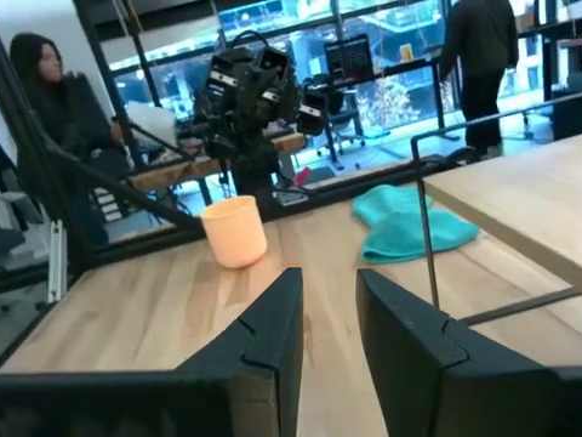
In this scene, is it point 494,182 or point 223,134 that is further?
point 223,134

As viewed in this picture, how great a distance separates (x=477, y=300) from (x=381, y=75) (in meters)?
3.84

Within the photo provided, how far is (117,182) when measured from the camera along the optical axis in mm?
740

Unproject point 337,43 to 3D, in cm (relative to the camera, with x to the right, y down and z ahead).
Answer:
(45.0, -168.3, 377.8)

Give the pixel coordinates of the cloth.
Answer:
(412, 223)

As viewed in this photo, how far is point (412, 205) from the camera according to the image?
62.1 cm

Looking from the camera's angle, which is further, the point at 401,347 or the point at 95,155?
the point at 95,155

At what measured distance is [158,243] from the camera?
76.7 centimetres

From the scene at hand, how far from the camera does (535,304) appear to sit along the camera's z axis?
0.36m

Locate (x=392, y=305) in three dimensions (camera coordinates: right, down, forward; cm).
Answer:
(2.1, 1.8, 8.2)

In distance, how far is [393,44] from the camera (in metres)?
3.77

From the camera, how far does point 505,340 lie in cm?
32.8

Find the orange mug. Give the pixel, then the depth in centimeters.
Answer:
(234,231), 57.4 centimeters

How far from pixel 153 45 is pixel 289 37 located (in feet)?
4.11

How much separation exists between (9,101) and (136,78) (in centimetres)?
318.0

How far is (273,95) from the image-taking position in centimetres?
56.9

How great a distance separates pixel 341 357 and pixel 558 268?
22.8cm

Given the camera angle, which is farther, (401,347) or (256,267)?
(256,267)

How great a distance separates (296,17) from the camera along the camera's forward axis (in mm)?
3736
